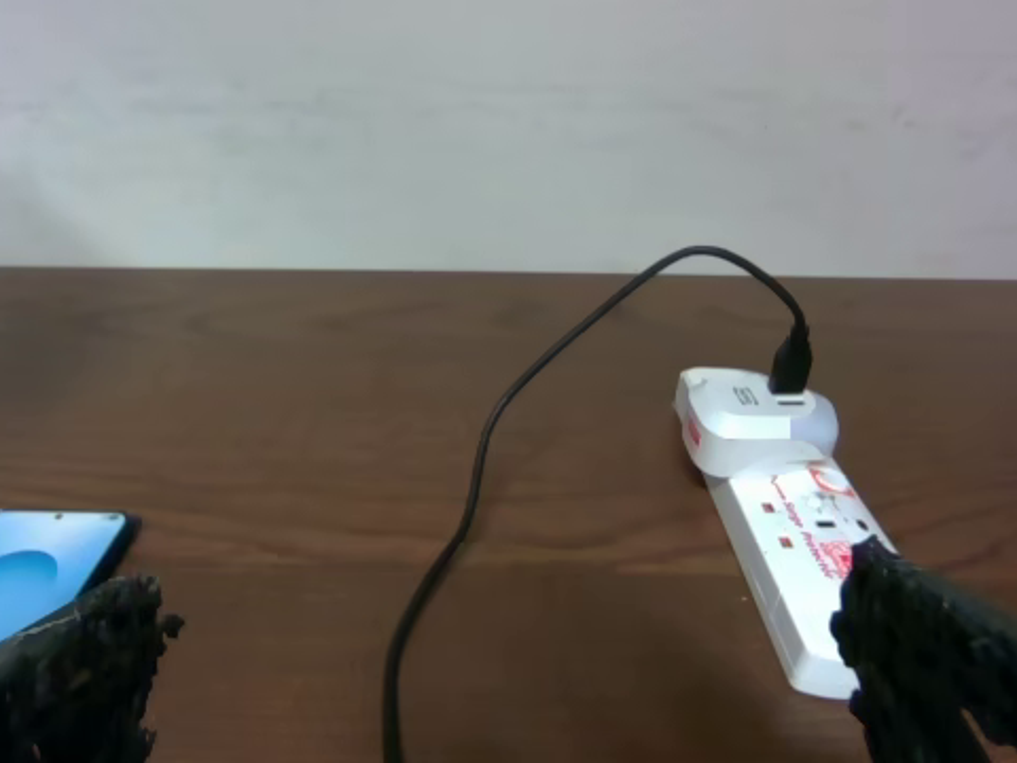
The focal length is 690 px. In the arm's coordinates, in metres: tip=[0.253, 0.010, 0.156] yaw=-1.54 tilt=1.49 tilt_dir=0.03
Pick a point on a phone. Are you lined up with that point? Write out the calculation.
Phone: pixel (37, 554)
Where the gripper would land if lowered vertically: below the image
Error right in the image ≈ -0.202 m
Error up in the image ≈ 0.166 m
Image right, in the arm's axes = (cos(yaw), sin(yaw)) = (cos(-1.54), sin(-1.54)) = (0.031, -1.000)
Image up, in the arm's axes = (-sin(yaw), cos(yaw)) = (1.000, 0.031)
Move = error right * image right + error up * image up = -0.202 * (0.031, -1.000) + 0.166 * (1.000, 0.031) = (0.160, 0.207) m
New position = tip + move = (0.253, 0.010) + (0.160, 0.207) = (0.413, 0.217) m
Length of the move = sqrt(0.160^2 + 0.207^2) = 0.262 m
Lined up (within 0.02 m)? 0.262 >= 0.02, so no
